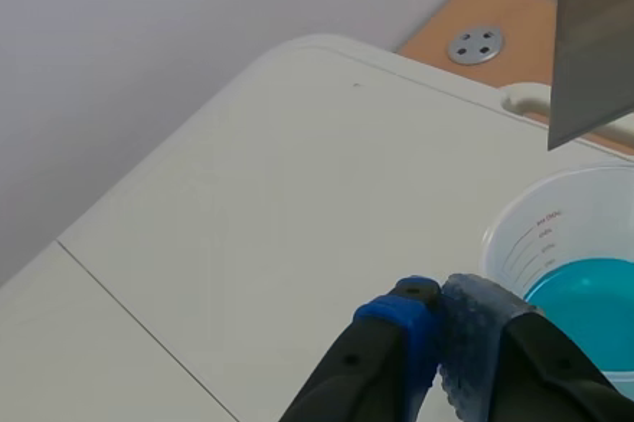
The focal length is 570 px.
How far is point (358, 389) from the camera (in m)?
0.07
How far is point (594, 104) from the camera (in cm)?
13.4
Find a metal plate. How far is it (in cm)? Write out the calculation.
Location: (479, 43)
Edges: (450, 45), (502, 45)
Size in the image = 502 - 450 = 52 px
Real size ≈ 7.1 cm
Depth = focal length * real size / size in the image = 570 * 7.1 / 52 = 77.8 cm
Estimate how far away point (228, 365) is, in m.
0.32
